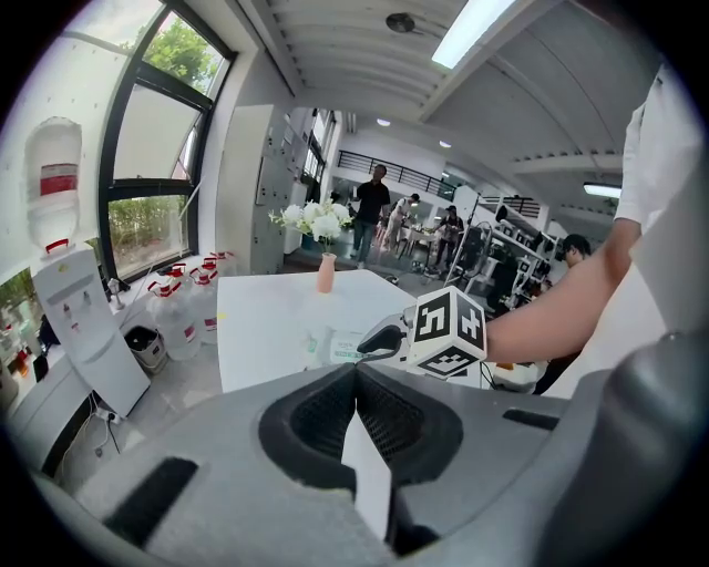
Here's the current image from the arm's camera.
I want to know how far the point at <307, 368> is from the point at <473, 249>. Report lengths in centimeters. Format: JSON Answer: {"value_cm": 256.8}
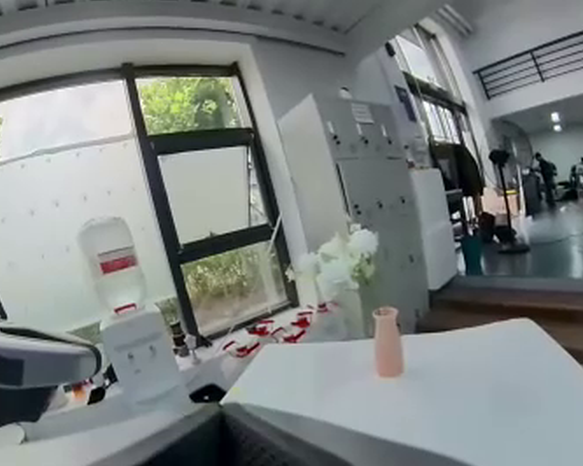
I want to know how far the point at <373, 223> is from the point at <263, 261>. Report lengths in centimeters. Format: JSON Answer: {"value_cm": 92.2}
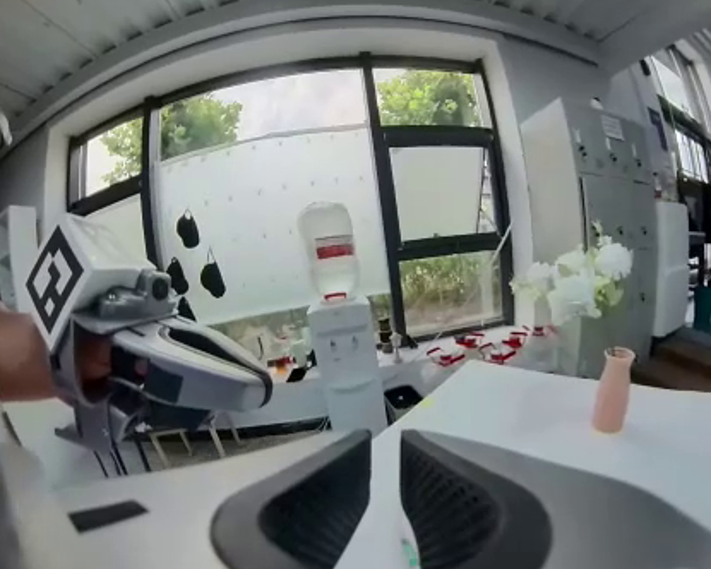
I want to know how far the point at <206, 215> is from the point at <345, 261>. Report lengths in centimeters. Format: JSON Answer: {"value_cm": 119.9}
